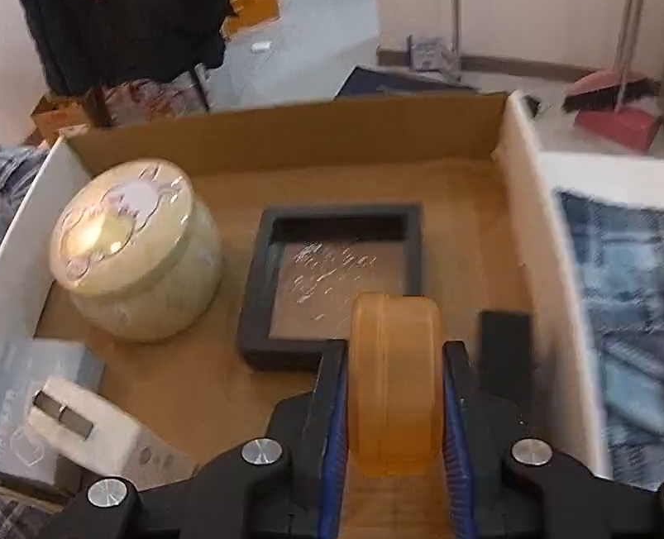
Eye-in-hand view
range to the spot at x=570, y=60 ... 136.9 centimeters
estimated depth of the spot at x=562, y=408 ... 14.6 centimeters
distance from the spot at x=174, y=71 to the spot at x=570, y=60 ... 120.8 centimeters
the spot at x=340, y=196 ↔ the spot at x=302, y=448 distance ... 17.3 centimeters
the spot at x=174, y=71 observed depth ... 133.7 centimeters
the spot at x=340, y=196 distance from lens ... 24.1 centimeters
